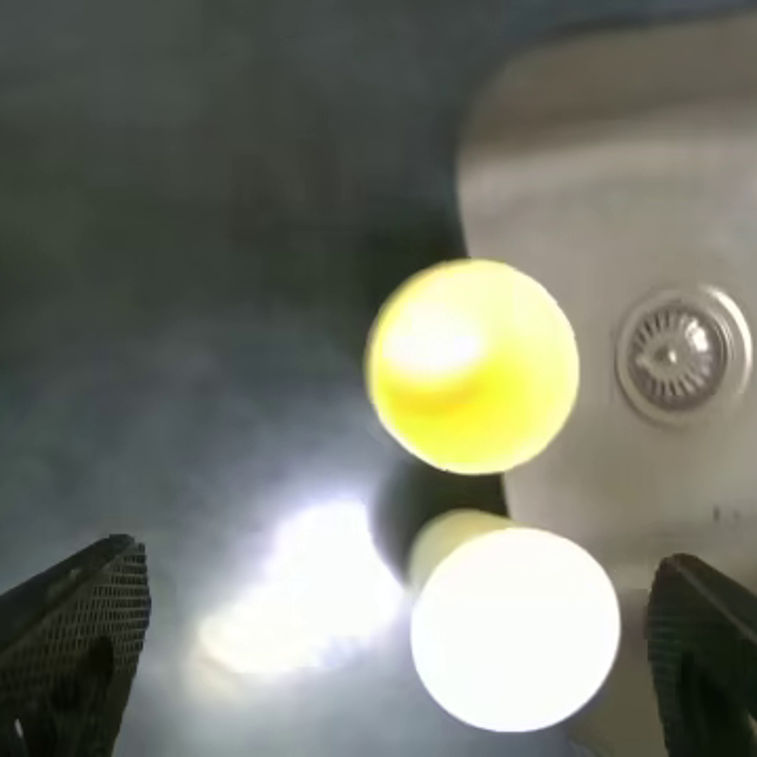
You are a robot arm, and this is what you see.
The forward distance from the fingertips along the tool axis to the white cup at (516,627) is 10.7 centimetres.
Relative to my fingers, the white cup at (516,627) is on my right.
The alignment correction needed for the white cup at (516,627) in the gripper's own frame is 4.6 centimetres to the right and 10.9 centimetres down.
